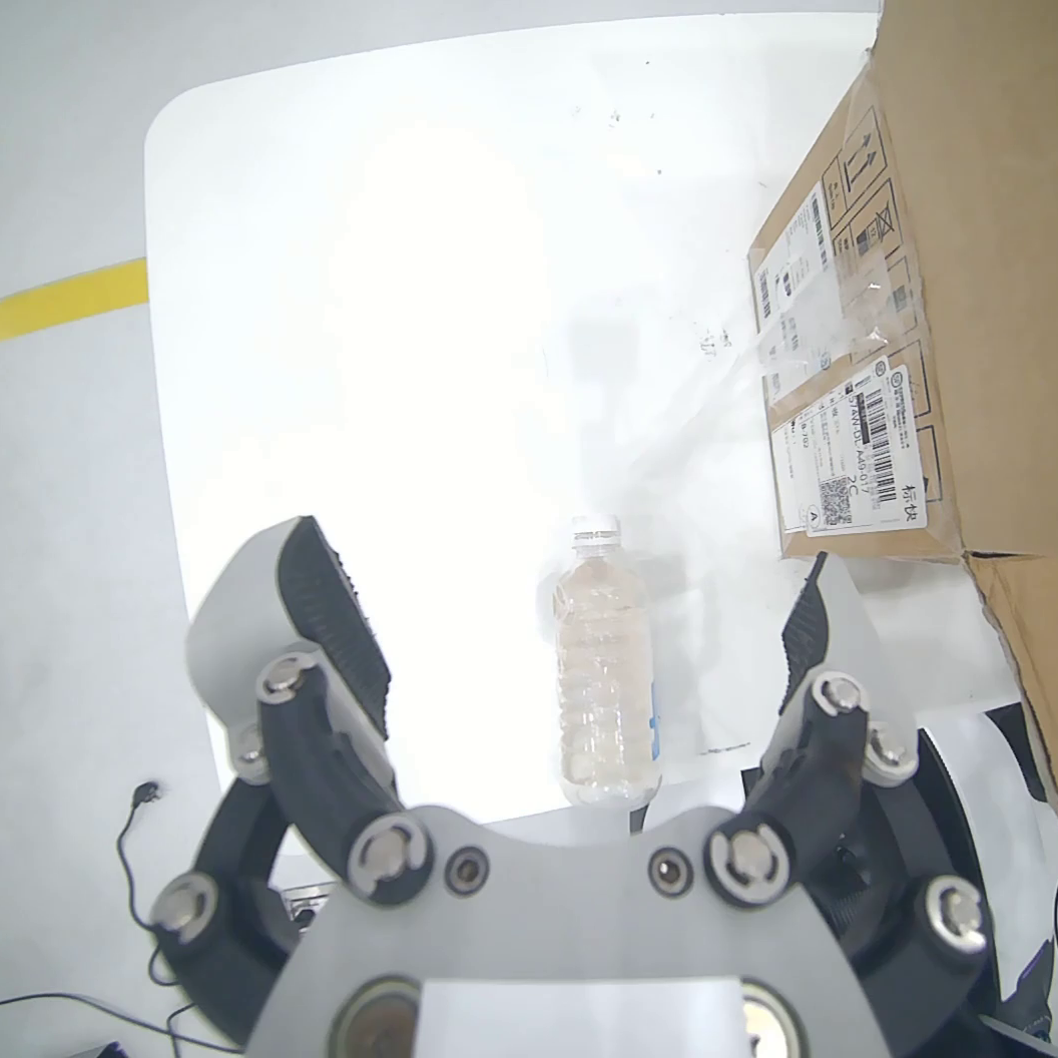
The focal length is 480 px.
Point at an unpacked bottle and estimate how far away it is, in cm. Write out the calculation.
Pixel: (604, 682)
Edge pixels: (597, 517), (612, 804)
Size in pixels = √((612 − 597)² + (804 − 517)²) = 287 px
Real size ≈ 16.8 cm
Distance = focal length × real size / size in pixels = 480 × 16.8 / 287 = 28.1 cm
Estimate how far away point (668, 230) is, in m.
0.355
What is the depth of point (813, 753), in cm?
7.6
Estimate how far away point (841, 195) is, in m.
0.234
